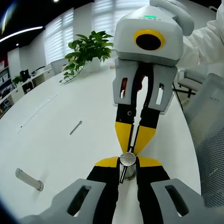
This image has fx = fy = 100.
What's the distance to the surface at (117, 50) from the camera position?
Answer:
9.3 cm from the camera.
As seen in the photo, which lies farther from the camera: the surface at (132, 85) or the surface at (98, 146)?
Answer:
I think the surface at (98, 146).
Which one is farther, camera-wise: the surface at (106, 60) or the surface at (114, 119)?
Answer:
The surface at (106, 60) is more distant.
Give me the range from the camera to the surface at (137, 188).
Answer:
It's about 12.1 cm away.
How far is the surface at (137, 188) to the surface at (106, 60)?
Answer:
About 152.4 cm, straight-line.
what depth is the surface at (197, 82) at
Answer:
The camera is 145.1 cm from the surface at (197, 82).
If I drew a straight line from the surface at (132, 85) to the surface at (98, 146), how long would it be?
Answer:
14.6 cm
